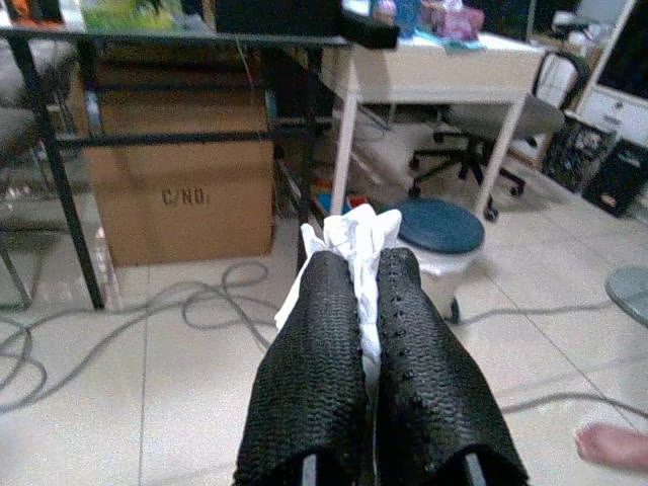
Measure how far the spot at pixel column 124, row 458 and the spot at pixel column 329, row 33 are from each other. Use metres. About 1.010 m.
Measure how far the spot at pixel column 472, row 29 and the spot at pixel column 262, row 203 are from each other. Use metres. About 0.733 m.
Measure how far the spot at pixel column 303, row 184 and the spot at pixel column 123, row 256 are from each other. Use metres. About 0.608 m.
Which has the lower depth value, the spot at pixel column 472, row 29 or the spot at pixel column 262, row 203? The spot at pixel column 472, row 29.
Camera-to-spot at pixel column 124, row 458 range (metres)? About 0.839 m.
